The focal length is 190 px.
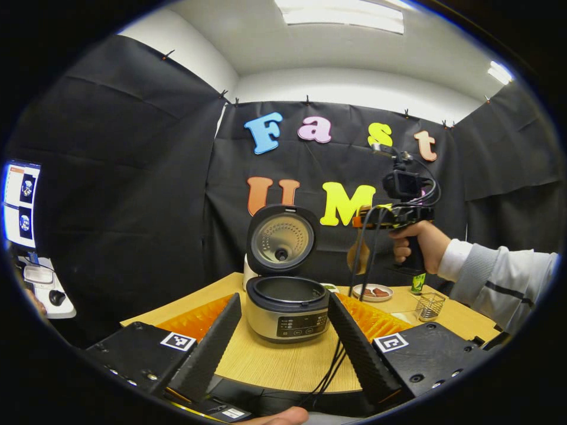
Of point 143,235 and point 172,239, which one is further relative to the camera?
point 172,239

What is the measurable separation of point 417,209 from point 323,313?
31.5 cm

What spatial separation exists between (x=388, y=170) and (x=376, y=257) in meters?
0.654

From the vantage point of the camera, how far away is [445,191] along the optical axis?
940 mm

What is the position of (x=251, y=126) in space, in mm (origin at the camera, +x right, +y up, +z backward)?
(-234, 711, -1225)

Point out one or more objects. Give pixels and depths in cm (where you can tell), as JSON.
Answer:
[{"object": "bottle", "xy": [418, 283], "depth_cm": 67.4}, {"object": "table", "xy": [270, 360]}, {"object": "mesh chopstick holder", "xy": [428, 305]}, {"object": "rice cooker", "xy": [286, 307], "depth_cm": 34.7}, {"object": "plate", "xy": [374, 291], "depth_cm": 74.5}]

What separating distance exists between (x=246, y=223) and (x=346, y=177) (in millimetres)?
700

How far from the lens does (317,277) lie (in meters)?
1.057

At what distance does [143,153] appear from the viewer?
760 mm

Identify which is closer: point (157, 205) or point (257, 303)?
point (257, 303)

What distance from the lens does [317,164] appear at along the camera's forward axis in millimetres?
1152

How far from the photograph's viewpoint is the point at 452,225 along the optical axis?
88.7 cm

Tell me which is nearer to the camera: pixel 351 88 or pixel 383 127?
pixel 383 127

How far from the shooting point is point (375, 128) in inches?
42.92

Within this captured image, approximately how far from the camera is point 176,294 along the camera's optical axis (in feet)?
3.087

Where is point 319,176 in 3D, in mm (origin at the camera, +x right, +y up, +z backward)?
(225, 258, -1142)

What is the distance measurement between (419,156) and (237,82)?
2.133 m

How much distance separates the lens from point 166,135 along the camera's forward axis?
0.861 meters
